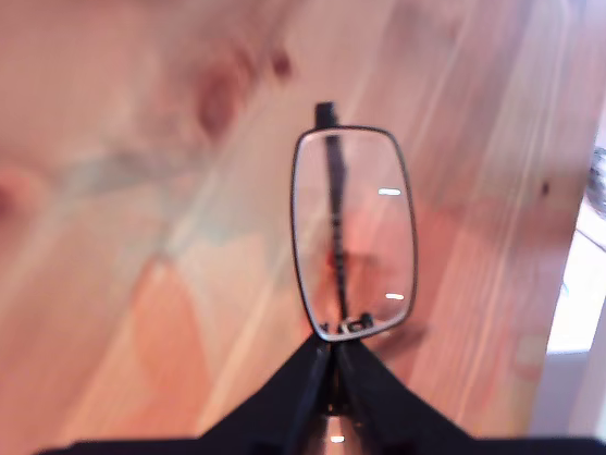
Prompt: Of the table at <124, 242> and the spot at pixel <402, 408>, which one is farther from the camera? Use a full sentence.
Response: Given the spot at pixel <402, 408> and the table at <124, 242>, the farther one from the lens is the table at <124, 242>.

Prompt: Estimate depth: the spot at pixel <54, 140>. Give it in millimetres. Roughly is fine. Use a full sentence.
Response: The camera sees the spot at pixel <54, 140> at a depth of 209mm.

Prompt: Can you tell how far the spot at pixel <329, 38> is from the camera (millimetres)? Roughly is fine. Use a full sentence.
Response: The spot at pixel <329, 38> lies at roughly 273mm from the camera.

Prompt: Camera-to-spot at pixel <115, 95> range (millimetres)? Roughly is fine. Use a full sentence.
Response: In camera coordinates, the spot at pixel <115, 95> has a depth of 222mm.

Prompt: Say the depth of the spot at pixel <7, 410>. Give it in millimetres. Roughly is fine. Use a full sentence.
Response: The distance from the camera to the spot at pixel <7, 410> is 186mm.

